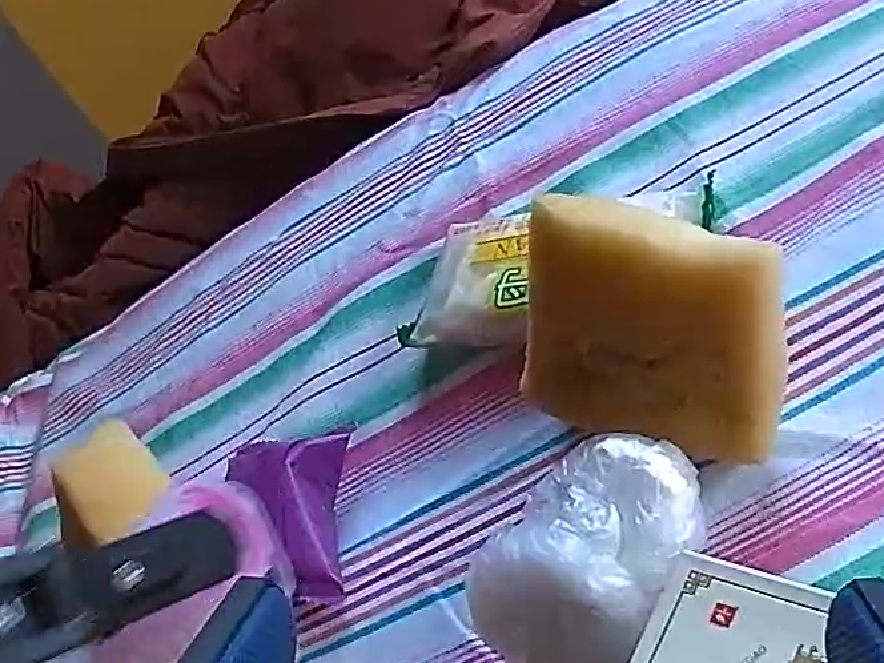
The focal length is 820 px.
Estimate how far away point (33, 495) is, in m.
0.37
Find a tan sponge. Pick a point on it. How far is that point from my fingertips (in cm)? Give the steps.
Where the fingertips would meet: at (565, 585), depth ~ 12.9 cm
Tan sponge: at (654, 328), depth ~ 20.2 cm
Forward = object depth - fingertip depth = 20.2 - 12.9 = 7.3 cm
Right of the fingertips ~ 2.3 cm
Down from the fingertips ~ -4.4 cm
Total distance = sqrt(forward**2 + right**2 + down**2) = sqrt(7.3**2 + 2.3**2 + (-4.4)**2) = 8.8 cm
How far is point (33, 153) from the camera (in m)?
0.83
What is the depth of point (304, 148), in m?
0.44
